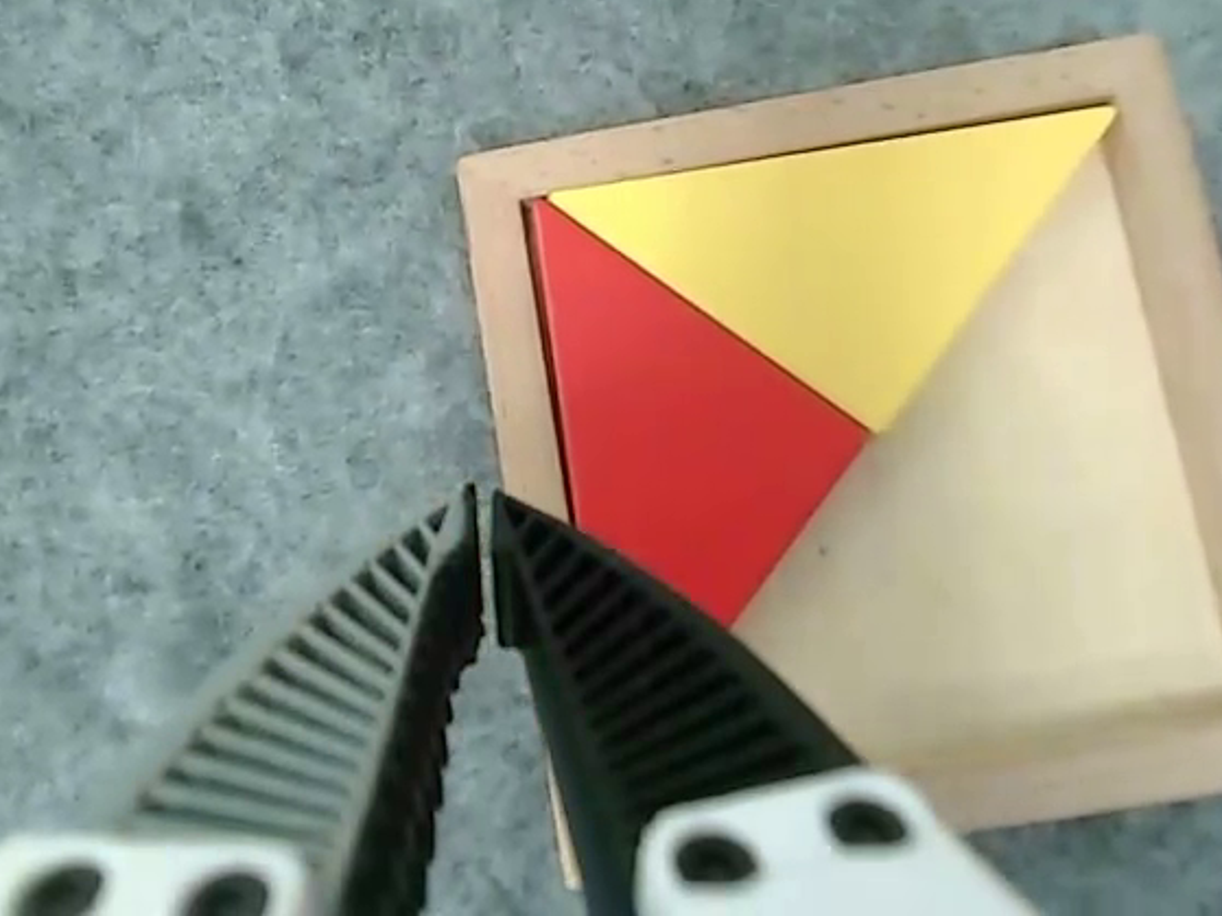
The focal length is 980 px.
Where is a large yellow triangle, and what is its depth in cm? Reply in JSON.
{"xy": [847, 259], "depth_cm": 16.4}
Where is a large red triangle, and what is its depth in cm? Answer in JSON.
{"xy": [683, 423], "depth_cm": 16.1}
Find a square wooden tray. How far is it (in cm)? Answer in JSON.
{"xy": [1179, 368], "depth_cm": 16.4}
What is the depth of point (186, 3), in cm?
18.8
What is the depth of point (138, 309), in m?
0.179
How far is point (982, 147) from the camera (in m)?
0.165
